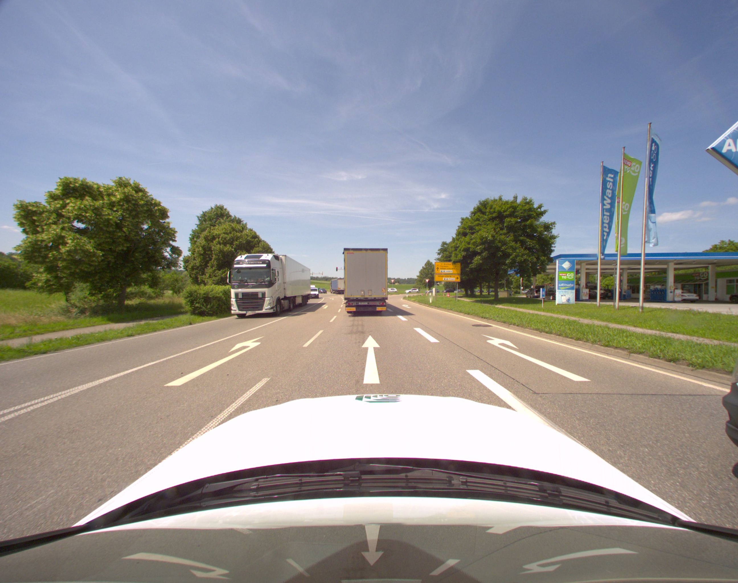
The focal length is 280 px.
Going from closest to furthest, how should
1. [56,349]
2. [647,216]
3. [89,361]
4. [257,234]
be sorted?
1. [89,361]
2. [56,349]
3. [647,216]
4. [257,234]

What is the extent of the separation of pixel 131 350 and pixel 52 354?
6.15ft

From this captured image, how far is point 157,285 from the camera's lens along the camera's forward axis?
2123 centimetres

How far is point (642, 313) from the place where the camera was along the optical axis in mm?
13636

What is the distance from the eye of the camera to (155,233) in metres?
20.9

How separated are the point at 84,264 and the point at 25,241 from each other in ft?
14.0

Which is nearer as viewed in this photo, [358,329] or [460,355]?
[460,355]

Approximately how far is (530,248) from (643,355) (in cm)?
2823

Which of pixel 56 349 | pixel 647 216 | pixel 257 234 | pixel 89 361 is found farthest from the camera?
pixel 257 234

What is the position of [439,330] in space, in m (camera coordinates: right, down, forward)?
(2.48, 1.53, 10.43)

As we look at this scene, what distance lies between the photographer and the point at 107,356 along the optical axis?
6.86 meters

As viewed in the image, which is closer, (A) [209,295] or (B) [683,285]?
(A) [209,295]

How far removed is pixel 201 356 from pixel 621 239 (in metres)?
22.9

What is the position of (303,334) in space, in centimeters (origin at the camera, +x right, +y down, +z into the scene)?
(-251, 156, 984)

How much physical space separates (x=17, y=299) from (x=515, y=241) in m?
46.5

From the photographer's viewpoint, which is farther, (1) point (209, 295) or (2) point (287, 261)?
(2) point (287, 261)

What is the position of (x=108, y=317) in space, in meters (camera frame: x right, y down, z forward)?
(-14.67, 1.50, 15.26)

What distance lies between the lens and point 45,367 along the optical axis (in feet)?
19.4

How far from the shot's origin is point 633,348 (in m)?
5.95

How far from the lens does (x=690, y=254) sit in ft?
94.2

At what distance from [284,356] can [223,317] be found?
1287cm

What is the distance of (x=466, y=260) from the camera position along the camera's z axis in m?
28.6

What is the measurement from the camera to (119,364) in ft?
19.8
